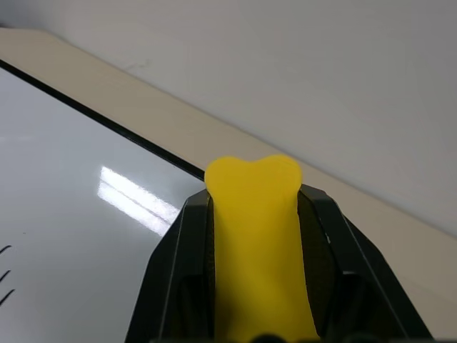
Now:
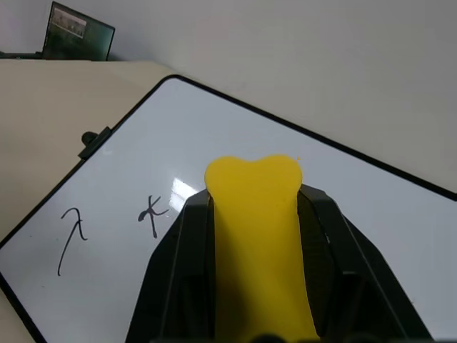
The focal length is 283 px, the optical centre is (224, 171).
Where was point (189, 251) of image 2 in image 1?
on the gripper
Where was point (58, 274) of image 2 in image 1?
out of view
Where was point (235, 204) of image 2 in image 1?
moved
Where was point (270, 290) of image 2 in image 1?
moved
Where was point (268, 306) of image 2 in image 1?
moved
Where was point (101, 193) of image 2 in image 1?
out of view
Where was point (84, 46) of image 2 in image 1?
out of view
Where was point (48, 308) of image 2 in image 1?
out of view
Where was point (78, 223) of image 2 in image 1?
out of view
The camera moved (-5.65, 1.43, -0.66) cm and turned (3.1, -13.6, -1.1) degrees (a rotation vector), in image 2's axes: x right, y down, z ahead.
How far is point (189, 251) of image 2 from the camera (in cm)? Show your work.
Same point in image 1: it moves with the camera, so can't triangulate
Depth by eye: about 6.5 cm
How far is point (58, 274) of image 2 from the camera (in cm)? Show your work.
Same point in image 1: out of view, so can't triangulate
Depth by eye: about 17.7 cm
